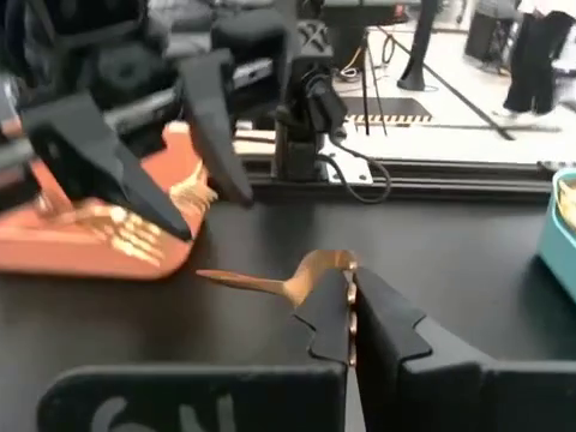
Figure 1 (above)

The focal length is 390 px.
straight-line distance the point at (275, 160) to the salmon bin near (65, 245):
0.228 m
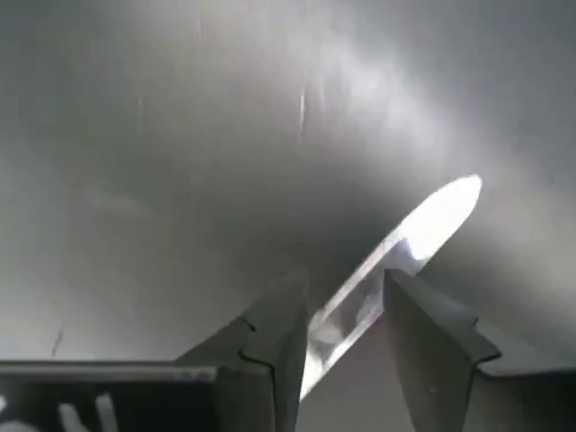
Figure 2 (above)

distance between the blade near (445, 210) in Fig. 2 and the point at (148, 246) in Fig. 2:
0.126 m
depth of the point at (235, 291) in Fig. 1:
0.332 m
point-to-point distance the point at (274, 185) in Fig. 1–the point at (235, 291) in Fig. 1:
0.153 m
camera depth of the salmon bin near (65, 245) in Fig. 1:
0.306 m
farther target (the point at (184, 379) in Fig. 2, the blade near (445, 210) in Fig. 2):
the blade near (445, 210) in Fig. 2
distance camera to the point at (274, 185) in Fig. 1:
0.446 m
